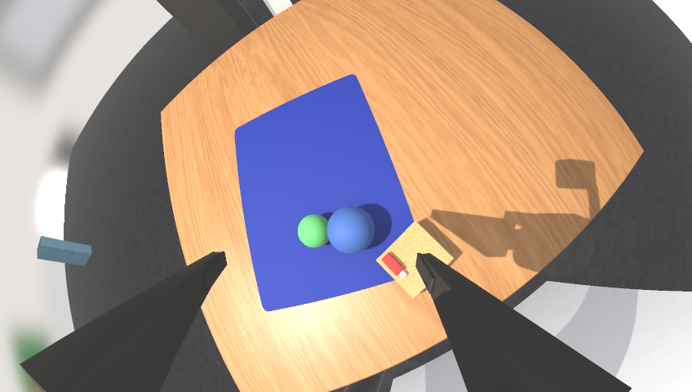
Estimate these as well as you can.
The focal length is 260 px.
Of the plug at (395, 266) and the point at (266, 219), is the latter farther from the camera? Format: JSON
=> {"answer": true}
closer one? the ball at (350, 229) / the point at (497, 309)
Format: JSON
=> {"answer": "point at (497, 309)"}
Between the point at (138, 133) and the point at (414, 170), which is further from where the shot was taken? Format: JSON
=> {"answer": "point at (138, 133)"}
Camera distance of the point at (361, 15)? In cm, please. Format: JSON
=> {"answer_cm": 43}
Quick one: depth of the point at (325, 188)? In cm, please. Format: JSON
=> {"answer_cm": 36}
